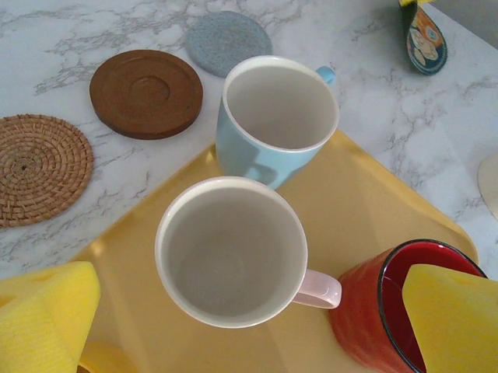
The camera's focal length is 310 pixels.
Determine whether the brown coaster seen at (x=146, y=93) is narrower than 6 cm. True or false?
=> False
Can you see whether the grey coaster seen at (x=227, y=43) or the yellow tray seen at (x=365, y=211) is farther from the camera?
=> The grey coaster
